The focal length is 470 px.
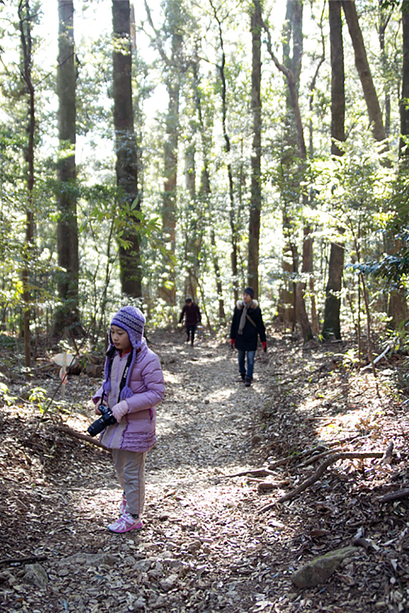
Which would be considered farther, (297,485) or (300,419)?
(300,419)

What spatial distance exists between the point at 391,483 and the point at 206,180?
66.0 ft

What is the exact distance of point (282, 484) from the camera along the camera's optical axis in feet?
14.6

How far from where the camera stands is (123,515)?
3771mm

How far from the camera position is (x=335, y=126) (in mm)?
11594

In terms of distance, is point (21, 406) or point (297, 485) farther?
point (21, 406)

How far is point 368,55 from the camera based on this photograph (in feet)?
81.4

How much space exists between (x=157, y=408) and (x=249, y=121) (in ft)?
42.2

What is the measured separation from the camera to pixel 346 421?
5.39m

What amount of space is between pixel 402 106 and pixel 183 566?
9.68 metres

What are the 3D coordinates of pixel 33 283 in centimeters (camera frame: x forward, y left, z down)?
(1010, 367, -50)

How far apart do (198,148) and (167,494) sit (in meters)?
20.3

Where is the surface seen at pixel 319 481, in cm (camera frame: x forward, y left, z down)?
(413, -101, 153)

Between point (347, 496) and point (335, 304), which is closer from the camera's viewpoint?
point (347, 496)

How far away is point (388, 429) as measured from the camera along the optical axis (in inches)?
176

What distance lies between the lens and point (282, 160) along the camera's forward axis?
650 inches

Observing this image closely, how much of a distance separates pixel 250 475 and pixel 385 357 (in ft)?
11.8

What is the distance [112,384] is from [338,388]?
4.52 metres

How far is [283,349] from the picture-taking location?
14312mm

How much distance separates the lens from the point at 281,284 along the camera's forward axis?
19281 millimetres

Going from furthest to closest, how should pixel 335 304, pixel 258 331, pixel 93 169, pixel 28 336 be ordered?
pixel 93 169 > pixel 335 304 > pixel 258 331 > pixel 28 336

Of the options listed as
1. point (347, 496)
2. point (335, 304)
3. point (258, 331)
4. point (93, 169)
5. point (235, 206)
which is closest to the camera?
point (347, 496)

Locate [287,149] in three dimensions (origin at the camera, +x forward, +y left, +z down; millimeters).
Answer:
(16188, -2856, -5371)
